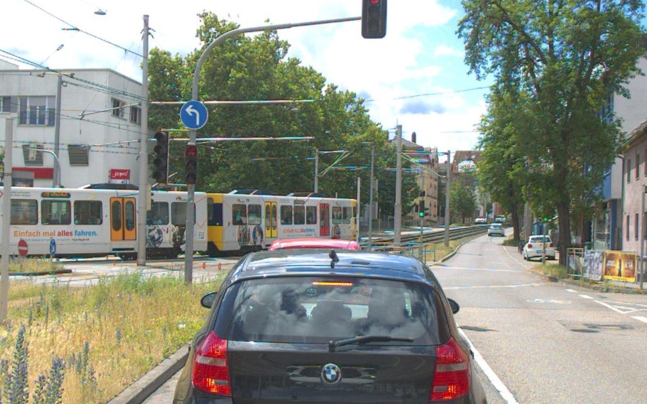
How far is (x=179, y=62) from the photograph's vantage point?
7872 centimetres

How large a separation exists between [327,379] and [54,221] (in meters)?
43.0

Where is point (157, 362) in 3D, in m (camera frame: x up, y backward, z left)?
(-1.64, -9.64, 1.78)

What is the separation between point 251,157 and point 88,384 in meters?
63.9

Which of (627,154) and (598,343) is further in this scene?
(627,154)

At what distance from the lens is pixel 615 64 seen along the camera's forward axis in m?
35.7

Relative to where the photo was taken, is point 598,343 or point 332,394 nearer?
point 332,394

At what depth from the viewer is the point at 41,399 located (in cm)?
607

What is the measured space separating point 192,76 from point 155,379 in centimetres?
7174

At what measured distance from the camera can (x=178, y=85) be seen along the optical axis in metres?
76.2

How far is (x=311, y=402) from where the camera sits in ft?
14.3

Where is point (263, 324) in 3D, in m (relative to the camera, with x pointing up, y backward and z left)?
(-0.66, -5.13, 0.34)

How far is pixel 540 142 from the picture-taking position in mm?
39440

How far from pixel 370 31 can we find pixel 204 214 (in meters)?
30.8

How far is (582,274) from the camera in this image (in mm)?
31588

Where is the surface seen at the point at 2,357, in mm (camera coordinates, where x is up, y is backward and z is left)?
(-1529, -9195, 3308)

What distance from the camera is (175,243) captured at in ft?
155

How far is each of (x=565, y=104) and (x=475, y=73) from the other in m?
4.17

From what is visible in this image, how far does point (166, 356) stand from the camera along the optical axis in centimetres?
1019

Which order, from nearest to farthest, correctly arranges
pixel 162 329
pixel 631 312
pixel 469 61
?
pixel 162 329 → pixel 631 312 → pixel 469 61

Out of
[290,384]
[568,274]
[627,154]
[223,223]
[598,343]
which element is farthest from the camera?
[223,223]

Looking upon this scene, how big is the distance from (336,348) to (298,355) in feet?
0.77

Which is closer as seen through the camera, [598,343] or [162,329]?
[162,329]
